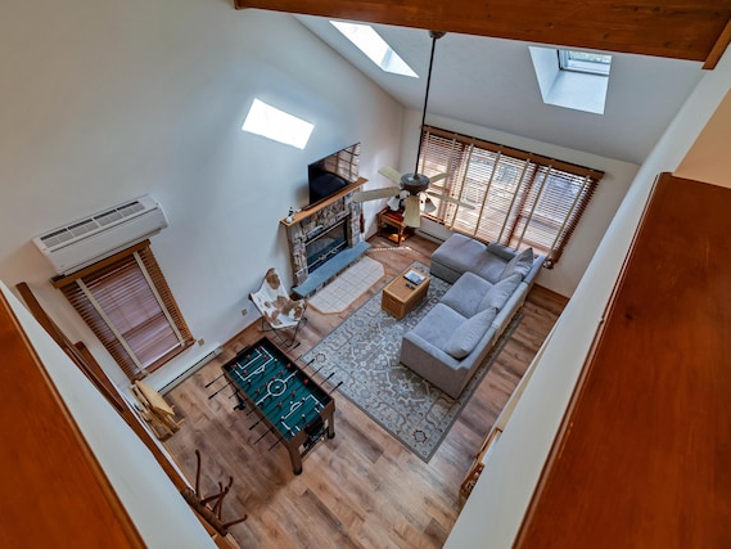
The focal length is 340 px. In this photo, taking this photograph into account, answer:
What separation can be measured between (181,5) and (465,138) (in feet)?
12.9

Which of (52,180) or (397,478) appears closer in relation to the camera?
(52,180)

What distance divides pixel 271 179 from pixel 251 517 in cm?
348

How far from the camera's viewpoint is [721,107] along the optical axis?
98 centimetres

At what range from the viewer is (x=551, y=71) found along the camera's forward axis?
3227 millimetres

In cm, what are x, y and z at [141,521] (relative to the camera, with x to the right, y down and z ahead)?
(-41, 45, 60)

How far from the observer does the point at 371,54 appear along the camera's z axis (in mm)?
3856

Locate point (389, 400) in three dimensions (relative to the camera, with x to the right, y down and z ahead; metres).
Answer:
(0.27, 1.47, 4.03)

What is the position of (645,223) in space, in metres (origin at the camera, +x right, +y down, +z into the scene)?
(0.63, -0.12, 0.82)

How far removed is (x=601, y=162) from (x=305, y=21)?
12.6 ft

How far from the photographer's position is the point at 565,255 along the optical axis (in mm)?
5193

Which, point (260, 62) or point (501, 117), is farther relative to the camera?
point (501, 117)

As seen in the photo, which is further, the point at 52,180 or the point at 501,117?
the point at 501,117

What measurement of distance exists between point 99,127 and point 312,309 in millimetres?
3288

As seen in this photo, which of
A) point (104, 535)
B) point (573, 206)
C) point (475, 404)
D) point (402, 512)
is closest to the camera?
point (104, 535)

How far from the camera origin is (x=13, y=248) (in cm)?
238

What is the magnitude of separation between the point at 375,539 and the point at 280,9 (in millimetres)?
4453

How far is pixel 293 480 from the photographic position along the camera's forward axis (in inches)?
131

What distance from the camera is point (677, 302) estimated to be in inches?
24.4

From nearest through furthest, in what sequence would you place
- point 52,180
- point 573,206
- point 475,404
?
point 52,180, point 475,404, point 573,206

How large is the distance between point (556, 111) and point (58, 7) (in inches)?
165

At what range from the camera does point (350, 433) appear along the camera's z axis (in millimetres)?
3709

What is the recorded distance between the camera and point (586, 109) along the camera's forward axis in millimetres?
3331
